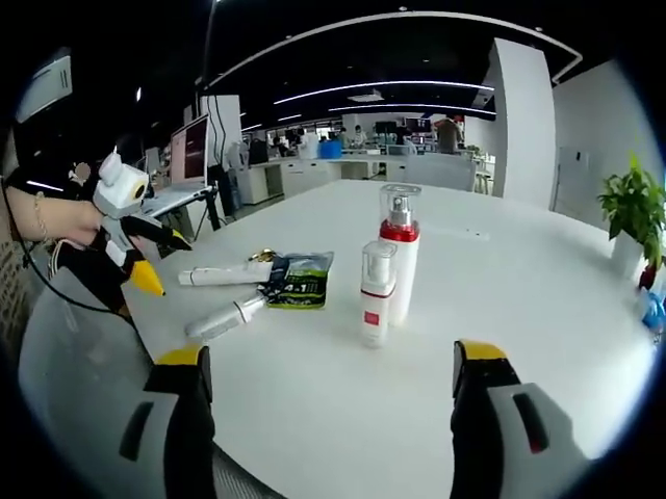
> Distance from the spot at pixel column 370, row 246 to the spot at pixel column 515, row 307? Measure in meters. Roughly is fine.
0.27 meters
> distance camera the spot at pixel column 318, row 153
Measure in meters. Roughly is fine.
2.88 meters
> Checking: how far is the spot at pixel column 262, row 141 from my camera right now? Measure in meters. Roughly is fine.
3.33 meters
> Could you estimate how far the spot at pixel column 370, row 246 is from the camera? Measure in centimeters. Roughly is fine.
19 centimeters
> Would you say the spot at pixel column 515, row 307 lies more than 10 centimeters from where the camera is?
yes
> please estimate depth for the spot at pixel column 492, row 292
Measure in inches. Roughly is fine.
11 inches
